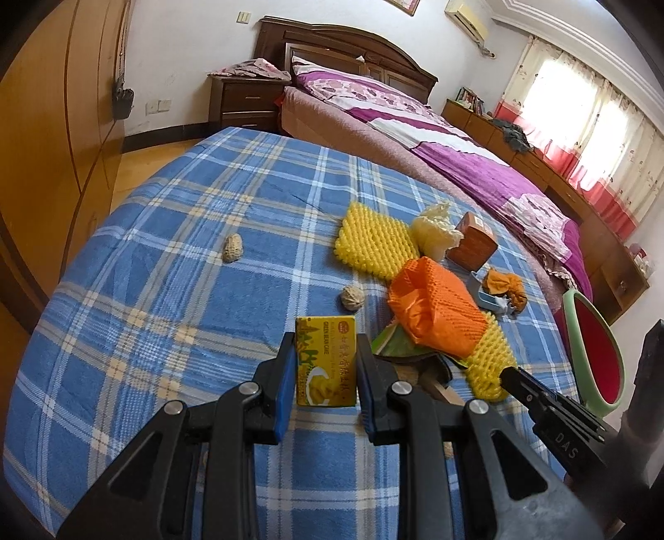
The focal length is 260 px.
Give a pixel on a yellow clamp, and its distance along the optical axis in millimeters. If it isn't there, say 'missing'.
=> missing
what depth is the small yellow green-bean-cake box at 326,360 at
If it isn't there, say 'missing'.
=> Around 105 millimeters
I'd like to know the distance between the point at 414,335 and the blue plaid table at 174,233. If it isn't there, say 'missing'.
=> Around 196 millimeters
